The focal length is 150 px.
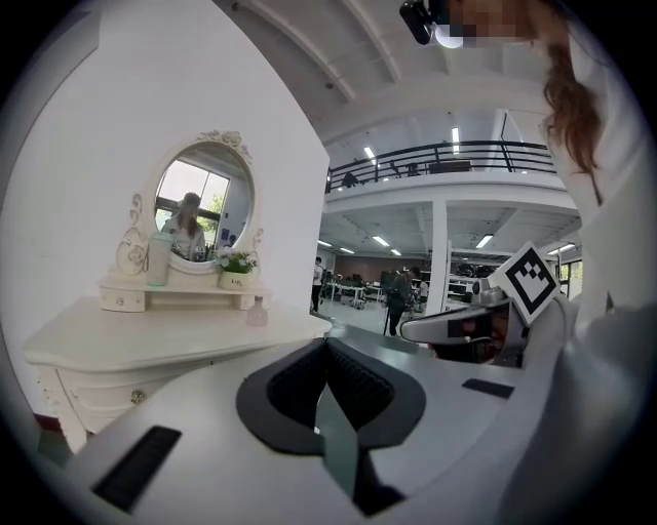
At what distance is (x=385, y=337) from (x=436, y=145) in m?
3.935

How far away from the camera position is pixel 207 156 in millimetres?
546

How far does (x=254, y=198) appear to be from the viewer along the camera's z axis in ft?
2.415

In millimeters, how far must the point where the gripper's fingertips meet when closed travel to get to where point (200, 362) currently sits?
400

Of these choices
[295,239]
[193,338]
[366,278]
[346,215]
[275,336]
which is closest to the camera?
[193,338]

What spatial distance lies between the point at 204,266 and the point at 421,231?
4.520 m

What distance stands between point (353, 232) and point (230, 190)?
12.862 feet

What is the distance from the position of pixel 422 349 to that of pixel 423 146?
3849 millimetres

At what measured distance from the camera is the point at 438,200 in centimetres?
212.9

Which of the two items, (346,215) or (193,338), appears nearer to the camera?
(193,338)

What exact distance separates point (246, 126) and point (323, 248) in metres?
3.901

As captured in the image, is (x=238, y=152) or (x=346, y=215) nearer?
(x=238, y=152)

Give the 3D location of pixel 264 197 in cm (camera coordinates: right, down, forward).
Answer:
(-34.9, -36.7, 79.5)

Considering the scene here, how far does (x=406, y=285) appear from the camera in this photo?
2689 mm

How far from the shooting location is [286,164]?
896 millimetres

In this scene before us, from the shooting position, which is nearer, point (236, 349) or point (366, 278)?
point (236, 349)

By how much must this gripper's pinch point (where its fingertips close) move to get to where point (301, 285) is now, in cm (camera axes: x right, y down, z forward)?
(-19.3, 11.3, 99.6)

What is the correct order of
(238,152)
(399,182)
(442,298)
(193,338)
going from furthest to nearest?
(399,182) > (442,298) > (238,152) > (193,338)

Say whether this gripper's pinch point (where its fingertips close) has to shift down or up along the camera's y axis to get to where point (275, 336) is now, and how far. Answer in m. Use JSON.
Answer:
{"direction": "down", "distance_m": 0.187}

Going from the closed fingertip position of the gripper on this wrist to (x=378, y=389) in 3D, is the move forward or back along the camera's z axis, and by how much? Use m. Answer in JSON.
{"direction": "back", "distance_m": 0.053}

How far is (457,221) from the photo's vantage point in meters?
2.678

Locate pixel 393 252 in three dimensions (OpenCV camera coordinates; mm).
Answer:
(2221, -333, 4900)

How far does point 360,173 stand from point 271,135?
3155 millimetres

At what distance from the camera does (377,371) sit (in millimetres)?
62

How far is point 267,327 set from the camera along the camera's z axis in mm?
516

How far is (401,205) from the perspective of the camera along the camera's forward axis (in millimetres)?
2665

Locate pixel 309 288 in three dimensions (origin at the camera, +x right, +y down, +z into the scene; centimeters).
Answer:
(-13.5, 20.2, 118.8)
